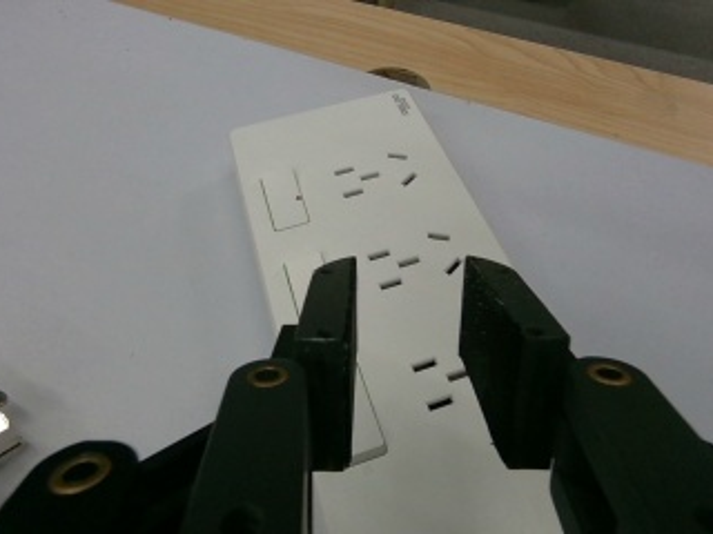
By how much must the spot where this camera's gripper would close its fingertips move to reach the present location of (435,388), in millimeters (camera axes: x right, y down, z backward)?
(12, 30, -34)

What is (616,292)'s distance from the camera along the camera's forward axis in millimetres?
187

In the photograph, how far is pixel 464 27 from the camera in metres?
0.322

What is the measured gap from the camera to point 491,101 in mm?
282

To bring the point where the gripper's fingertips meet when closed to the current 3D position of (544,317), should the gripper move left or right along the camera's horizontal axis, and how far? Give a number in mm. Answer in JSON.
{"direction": "right", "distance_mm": 18}

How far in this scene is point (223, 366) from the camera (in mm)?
180

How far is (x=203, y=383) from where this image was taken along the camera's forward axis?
0.177 metres

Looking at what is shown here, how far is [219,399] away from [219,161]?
0.120 meters

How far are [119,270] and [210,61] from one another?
0.474 ft

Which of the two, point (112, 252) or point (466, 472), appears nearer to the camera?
point (466, 472)

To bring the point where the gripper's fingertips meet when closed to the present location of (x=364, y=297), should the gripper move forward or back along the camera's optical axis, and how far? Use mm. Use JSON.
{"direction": "forward", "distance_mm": 52}

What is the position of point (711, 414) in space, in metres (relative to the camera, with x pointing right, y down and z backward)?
(0.120, 0.050, -0.160)

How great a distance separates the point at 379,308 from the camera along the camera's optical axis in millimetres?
162

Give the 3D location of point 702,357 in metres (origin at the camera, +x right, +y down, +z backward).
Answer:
(0.125, 0.033, -0.170)

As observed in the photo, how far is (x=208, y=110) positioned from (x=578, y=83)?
0.707ft

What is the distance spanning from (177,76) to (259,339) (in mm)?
177

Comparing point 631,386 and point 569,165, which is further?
point 569,165

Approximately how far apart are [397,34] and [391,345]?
0.248 metres

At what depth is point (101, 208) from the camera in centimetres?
22.7

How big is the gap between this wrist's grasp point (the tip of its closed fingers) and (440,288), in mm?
55

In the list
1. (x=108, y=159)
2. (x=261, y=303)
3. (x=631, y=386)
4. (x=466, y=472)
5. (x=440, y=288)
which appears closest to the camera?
(x=631, y=386)

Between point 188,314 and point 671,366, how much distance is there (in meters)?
0.182

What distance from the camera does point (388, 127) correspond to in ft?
0.686

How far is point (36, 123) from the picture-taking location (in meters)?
0.263

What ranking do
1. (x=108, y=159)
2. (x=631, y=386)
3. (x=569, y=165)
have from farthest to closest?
(x=108, y=159) → (x=569, y=165) → (x=631, y=386)

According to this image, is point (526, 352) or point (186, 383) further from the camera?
point (186, 383)

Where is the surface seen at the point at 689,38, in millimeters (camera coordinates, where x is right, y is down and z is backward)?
(895, -614, -1268)
